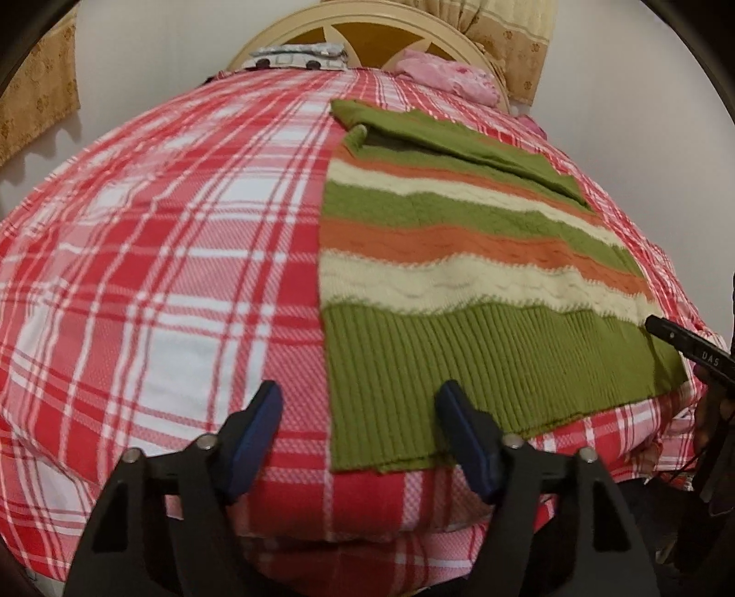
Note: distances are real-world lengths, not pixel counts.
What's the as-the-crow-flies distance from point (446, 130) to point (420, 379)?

48.6 cm

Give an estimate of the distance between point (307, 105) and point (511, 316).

49.3 cm

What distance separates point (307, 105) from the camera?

40.1 cm

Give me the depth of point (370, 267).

15.3 cm

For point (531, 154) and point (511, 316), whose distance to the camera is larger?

point (531, 154)

